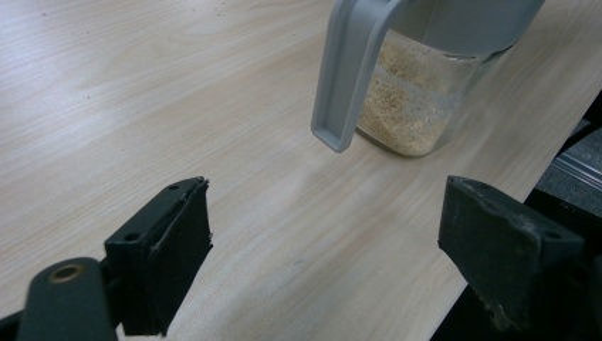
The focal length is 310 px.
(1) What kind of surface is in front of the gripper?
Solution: It is a light tabletop with a wood-grain pattern.
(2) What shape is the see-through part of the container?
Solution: Roughly cylindrical
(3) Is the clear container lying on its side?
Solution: No, it's upright.
(4) camera to point x=161, y=114 distance pls
In cm, please.
Solution: It's about 19.3 cm away.
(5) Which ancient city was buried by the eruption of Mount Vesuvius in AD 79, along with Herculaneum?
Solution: Pompeii
(6) Give me the range from the camera to the jar @ x=418, y=100. In cm, please.
Solution: Maybe 15.1 cm.
(7) Depth of point x=376, y=287 from the viewer? In cm, please.
Solution: About 13.5 cm from the camera.
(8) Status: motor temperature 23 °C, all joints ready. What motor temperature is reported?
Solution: 23 °C
